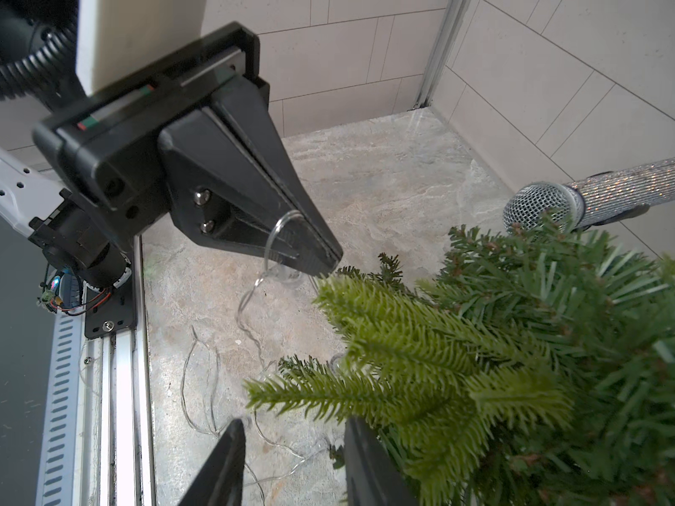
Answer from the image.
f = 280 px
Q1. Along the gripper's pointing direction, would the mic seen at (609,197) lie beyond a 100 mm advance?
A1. Yes.

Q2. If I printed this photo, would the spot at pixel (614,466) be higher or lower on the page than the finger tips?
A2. Lower.

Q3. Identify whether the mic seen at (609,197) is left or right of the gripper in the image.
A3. Right.

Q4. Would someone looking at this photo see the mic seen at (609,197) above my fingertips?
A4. Yes.

